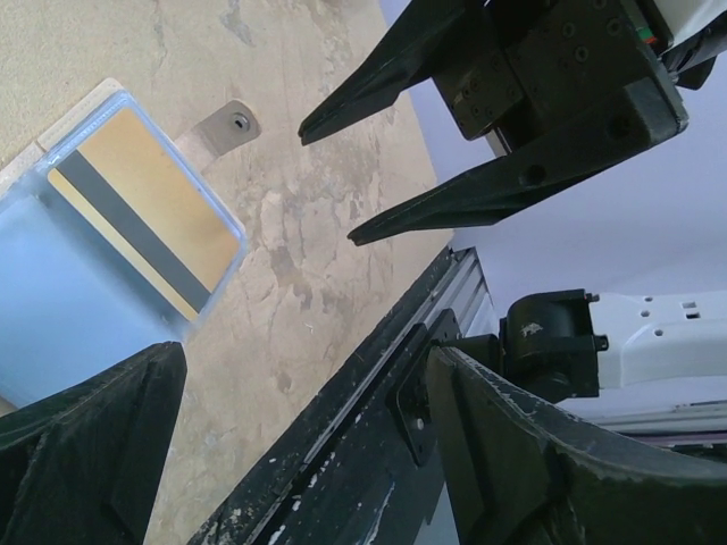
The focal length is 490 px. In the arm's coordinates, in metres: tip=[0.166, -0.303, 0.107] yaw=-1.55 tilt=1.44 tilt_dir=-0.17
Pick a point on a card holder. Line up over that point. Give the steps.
Card holder: at (86, 269)
Where the gripper would land: (109, 400)
Offset right in the image ≈ -0.030 m
Offset up in the image ≈ 0.043 m
Image right, in the arm's axes = (cos(yaw), sin(yaw)) = (cos(-1.55), sin(-1.55)) = (0.021, -1.000)
Image up, in the arm's axes = (-sin(yaw), cos(yaw)) = (1.000, 0.021)
Move = offset right × image right + offset up × image up = -0.030 × (0.021, -1.000) + 0.043 × (1.000, 0.021) = (0.042, 0.031) m
Target = tip + move = (0.166, -0.303) + (0.042, 0.031) = (0.208, -0.272) m
Distance to move = √(0.042² + 0.031²) = 0.052 m
Already lined up (within 0.02 m)? 0.052 ≥ 0.02, so no
